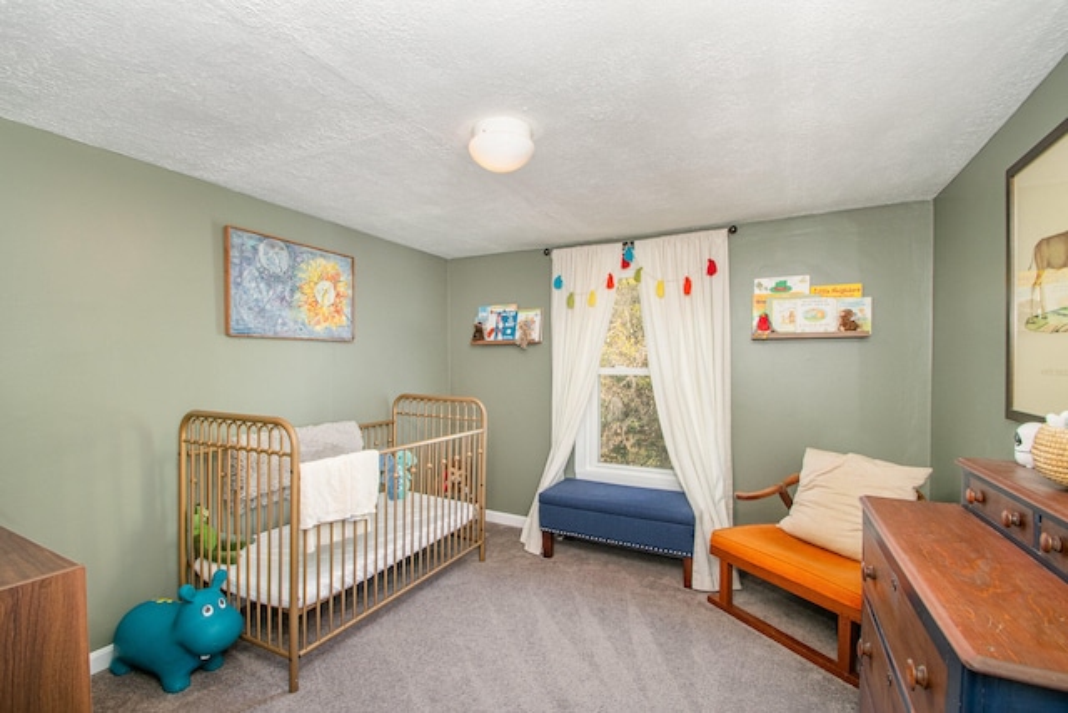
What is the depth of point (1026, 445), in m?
1.26
